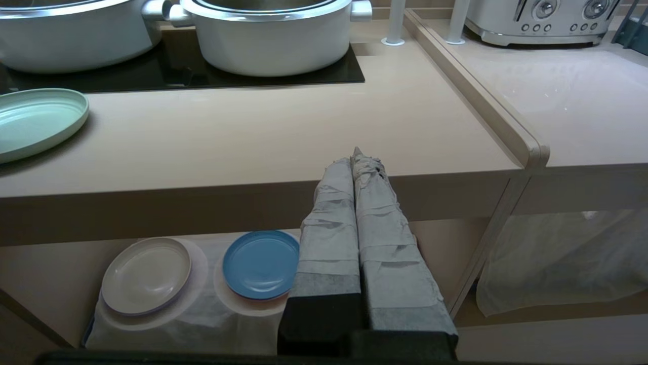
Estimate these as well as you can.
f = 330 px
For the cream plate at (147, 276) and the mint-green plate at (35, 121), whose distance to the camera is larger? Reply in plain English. The more distant is the cream plate.
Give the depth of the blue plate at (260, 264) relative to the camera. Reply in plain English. 78.6 centimeters, roughly.
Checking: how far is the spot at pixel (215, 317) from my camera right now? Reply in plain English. Approximately 70.5 centimeters.
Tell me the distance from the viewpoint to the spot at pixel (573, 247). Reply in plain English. Around 73.0 centimeters.
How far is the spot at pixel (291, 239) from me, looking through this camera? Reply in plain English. It's 81.1 centimeters away.
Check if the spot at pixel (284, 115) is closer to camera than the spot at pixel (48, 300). yes
